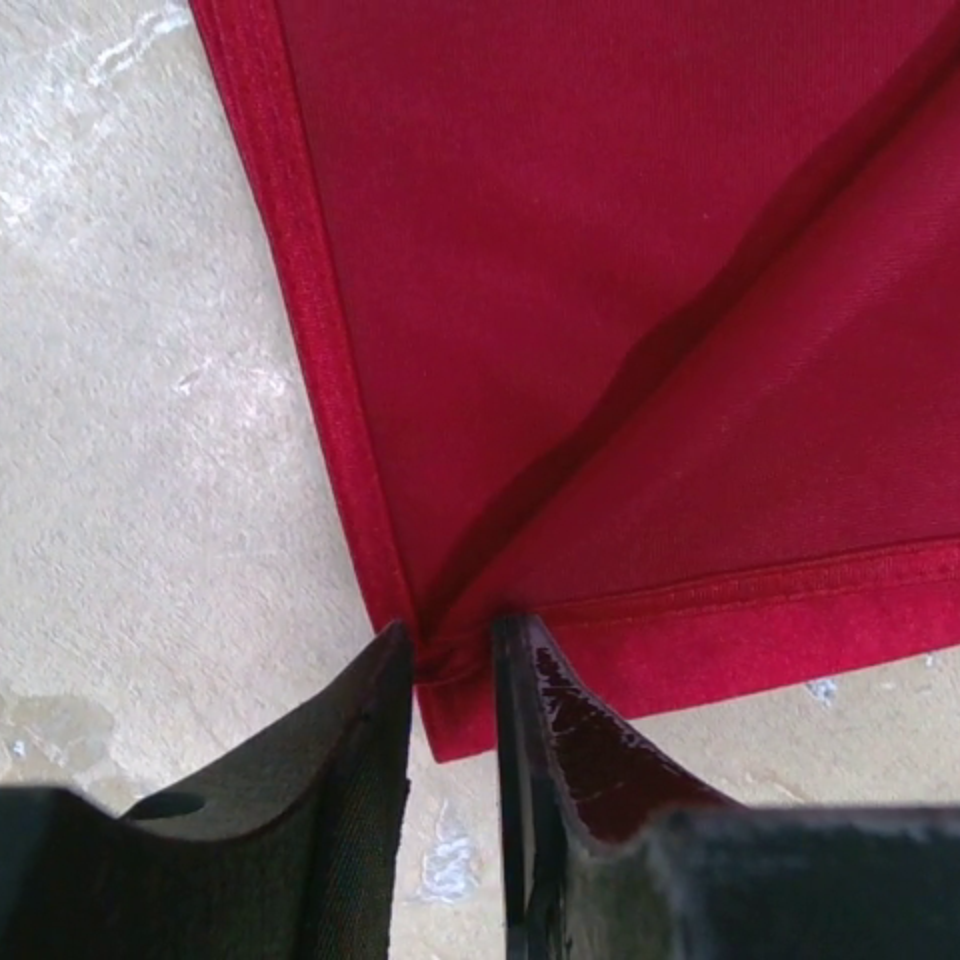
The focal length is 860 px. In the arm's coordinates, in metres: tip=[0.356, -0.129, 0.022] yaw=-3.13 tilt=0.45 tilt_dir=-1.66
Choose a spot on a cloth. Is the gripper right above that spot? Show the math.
Cloth: at (819, 299)
Spot straight below the gripper: (465, 620)
Gap right in the picture ~ 0.057 m
Gap up in the picture ~ 0.055 m
Picture right, in the arm's axes = (cos(yaw), sin(yaw)) = (cos(-3.13), sin(-3.13)) = (-1.000, -0.012)
Picture up, in the arm's axes = (-sin(yaw), cos(yaw)) = (0.012, -1.000)
Move = gap right * picture right + gap up * picture up = 0.057 * (-1.000, -0.012) + 0.055 * (0.012, -1.000) = (-0.056, -0.056) m
New position = tip + move = (0.356, -0.129) + (-0.056, -0.056) = (0.300, -0.185) m
Length of the move = sqrt((-0.056)**2 + (-0.056)**2) = 0.079 m
Lined up (within 0.02 m)? 0.079 >= 0.02, so no
